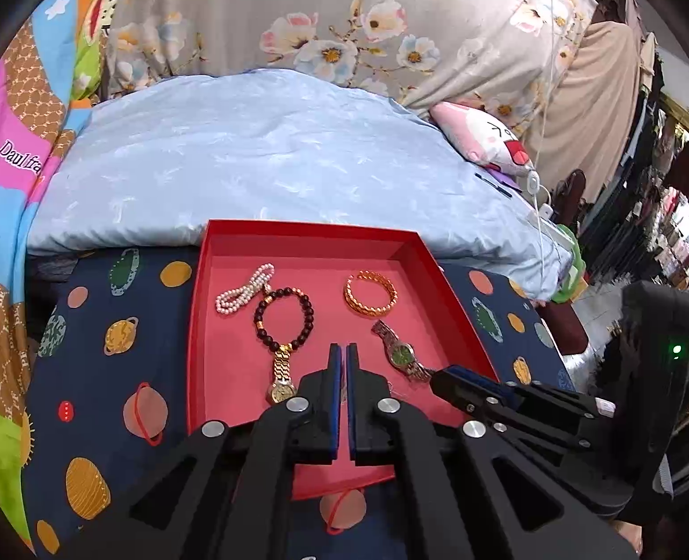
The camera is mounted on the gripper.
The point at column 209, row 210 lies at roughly 26.8cm from the camera.
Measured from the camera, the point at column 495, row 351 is 29.4cm away.
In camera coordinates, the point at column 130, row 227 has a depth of 22.1cm.
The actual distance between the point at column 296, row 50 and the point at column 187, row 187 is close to 79.2cm.
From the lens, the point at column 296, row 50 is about 68.7cm away.
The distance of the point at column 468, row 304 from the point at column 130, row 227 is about 41.9cm.
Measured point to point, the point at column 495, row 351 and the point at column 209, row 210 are 37.4cm apart.
